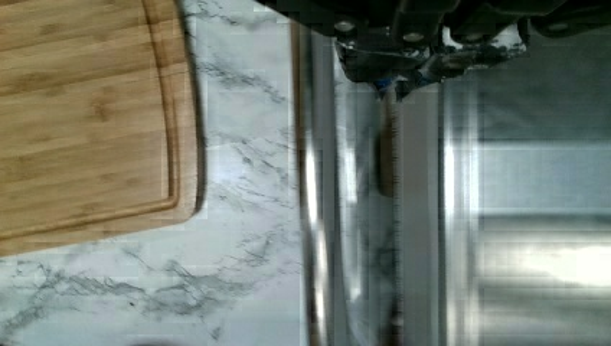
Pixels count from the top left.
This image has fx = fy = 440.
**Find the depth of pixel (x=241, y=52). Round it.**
39 cm

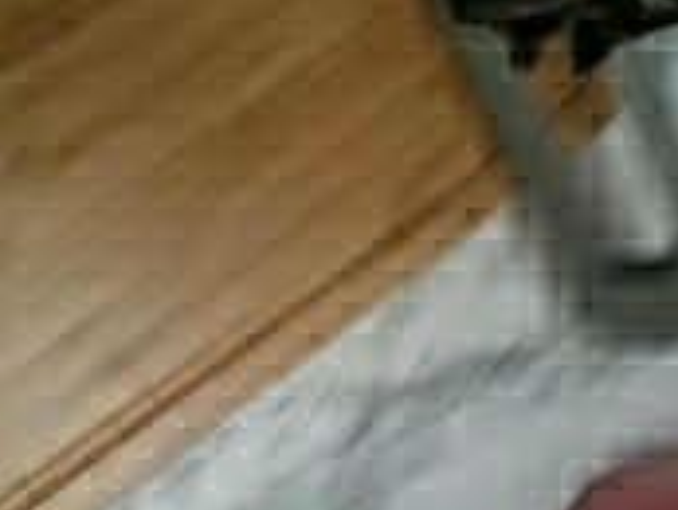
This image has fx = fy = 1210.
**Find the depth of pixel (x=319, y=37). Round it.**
42 cm

